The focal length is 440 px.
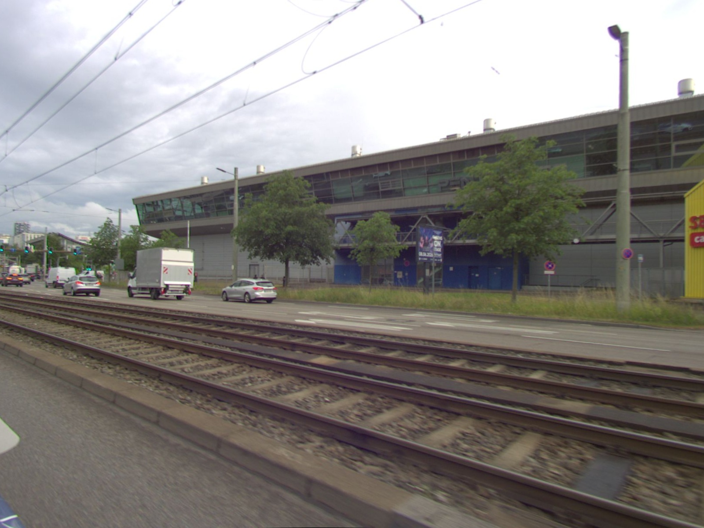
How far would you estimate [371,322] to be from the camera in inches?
606

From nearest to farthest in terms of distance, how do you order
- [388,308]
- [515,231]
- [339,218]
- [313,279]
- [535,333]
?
[535,333] < [515,231] < [388,308] < [339,218] < [313,279]

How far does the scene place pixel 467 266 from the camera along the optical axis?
46910 mm

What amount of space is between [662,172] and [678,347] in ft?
109

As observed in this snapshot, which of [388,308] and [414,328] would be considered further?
[388,308]

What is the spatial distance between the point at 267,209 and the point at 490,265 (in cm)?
2375

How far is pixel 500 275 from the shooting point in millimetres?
44989

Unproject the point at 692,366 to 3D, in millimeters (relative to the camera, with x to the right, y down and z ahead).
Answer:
(5496, 1612, 7543)

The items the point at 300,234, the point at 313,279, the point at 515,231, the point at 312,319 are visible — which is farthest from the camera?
the point at 313,279

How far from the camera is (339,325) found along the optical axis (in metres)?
13.1

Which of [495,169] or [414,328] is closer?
[414,328]

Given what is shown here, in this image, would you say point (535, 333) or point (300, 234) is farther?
point (300, 234)

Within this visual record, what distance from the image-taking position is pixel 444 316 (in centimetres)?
2018

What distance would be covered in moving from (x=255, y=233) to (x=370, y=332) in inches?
1045

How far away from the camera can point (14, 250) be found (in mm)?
64942

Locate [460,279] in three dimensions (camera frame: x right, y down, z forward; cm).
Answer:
(1137, 158, 4722)

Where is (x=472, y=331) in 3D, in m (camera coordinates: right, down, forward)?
(3.31, 1.82, 12.38)

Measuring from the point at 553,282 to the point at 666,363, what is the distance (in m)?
40.2

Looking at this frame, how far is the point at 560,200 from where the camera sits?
23680 millimetres

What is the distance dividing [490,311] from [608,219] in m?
28.9

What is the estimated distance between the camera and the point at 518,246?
22979 mm

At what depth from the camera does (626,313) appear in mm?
18168

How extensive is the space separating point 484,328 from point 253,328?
7.17 metres
